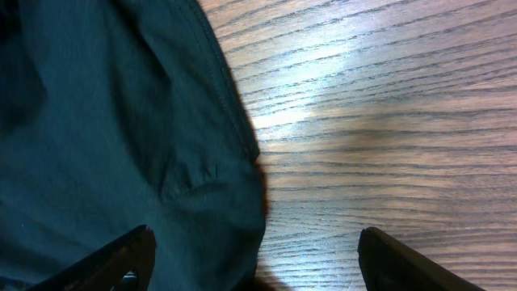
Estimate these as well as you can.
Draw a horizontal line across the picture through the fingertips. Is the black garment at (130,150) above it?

Yes

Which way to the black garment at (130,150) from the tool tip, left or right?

Left

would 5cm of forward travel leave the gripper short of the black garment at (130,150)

Yes

